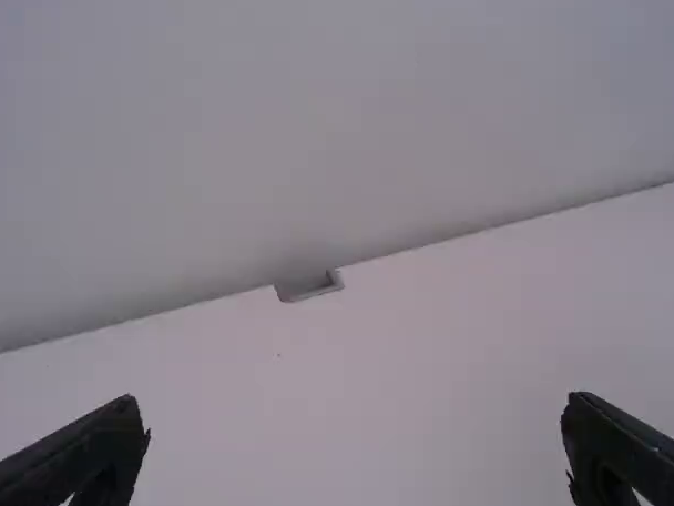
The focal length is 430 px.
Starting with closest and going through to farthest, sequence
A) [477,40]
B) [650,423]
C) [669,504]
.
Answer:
[669,504] < [650,423] < [477,40]

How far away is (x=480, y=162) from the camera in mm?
487

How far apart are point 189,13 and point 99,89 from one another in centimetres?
8.2

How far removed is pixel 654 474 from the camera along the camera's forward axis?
65 millimetres

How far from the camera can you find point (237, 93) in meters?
0.345

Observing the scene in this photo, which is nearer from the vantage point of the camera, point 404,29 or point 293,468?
point 293,468

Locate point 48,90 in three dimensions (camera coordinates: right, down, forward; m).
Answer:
(-0.195, -0.109, 0.299)

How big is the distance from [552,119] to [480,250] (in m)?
0.172

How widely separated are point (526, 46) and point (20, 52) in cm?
41.9

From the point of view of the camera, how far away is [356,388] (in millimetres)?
346

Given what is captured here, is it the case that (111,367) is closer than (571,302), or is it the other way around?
(111,367)

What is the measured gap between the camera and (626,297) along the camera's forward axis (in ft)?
1.421

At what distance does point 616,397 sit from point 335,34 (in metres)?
0.372

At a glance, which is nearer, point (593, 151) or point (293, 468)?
point (293, 468)

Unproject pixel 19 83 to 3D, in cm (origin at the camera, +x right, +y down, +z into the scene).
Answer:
(-20.8, -11.1, 29.1)

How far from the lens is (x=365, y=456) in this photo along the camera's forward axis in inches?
11.87

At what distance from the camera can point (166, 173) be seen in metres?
0.361

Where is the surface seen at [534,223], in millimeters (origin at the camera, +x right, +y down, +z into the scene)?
(252, -37, 542)

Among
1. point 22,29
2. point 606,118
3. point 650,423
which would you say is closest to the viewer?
point 22,29

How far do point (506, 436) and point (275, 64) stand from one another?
1.098 ft

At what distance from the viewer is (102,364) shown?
0.363 m

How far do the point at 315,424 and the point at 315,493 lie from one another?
0.164ft

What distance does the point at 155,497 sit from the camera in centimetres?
27.9
